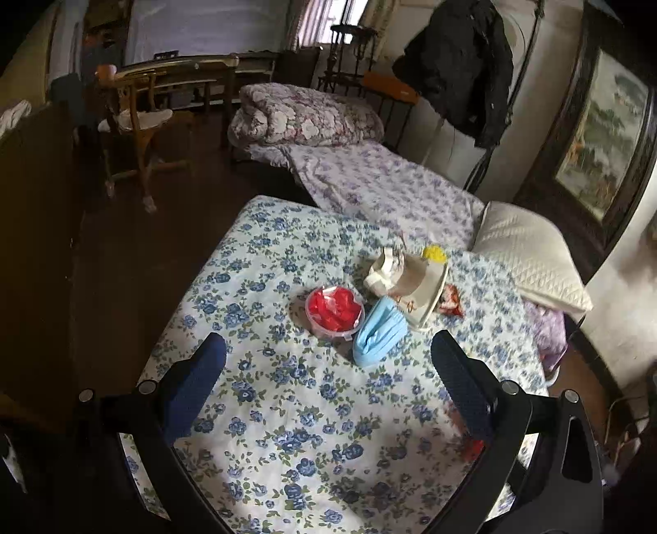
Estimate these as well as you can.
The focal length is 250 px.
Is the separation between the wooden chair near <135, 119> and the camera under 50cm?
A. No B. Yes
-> A.
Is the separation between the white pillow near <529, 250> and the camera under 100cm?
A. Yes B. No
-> A.
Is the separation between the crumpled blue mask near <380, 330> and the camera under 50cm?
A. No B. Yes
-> B.
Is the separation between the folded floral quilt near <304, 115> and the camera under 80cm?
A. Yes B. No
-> B.
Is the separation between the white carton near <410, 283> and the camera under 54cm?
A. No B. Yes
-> B.
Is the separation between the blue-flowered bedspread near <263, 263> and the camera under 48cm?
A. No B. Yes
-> B.
